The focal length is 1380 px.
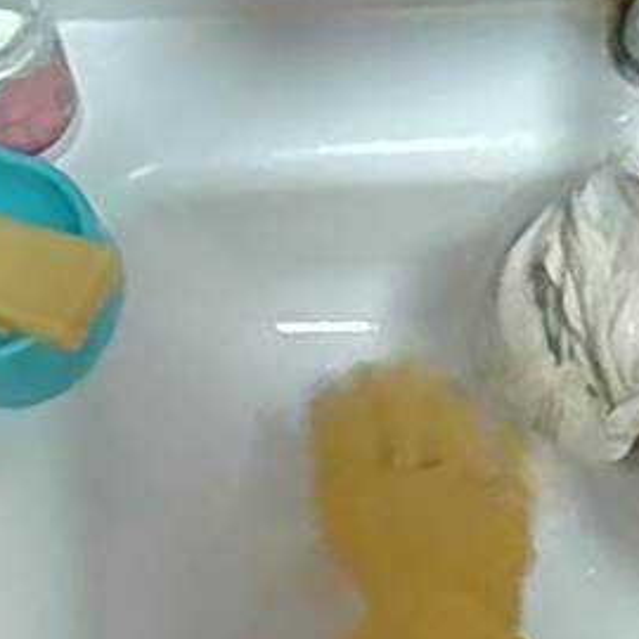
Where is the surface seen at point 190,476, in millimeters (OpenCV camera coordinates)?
(-71, 87, 771)

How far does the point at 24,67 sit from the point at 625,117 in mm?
312

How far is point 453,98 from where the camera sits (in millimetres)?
751

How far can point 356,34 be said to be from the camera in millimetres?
755

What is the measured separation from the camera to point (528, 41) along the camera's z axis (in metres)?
0.736

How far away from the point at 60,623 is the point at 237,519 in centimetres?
12.9

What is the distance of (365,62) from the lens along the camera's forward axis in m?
0.757

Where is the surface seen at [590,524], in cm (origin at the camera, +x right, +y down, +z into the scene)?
(15.9, 12.0, 80.2)

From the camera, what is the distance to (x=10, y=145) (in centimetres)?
67.3

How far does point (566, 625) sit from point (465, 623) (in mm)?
284

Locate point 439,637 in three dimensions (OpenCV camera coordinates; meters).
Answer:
(0.044, 0.118, 0.508)

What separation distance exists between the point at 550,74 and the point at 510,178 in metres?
0.059

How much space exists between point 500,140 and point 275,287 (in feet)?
0.557

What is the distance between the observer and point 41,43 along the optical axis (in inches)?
25.54

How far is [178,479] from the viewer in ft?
2.500

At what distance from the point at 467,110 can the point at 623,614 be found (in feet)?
0.973

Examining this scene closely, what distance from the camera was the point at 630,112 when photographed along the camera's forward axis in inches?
28.94

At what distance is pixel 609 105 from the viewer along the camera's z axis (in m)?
0.736
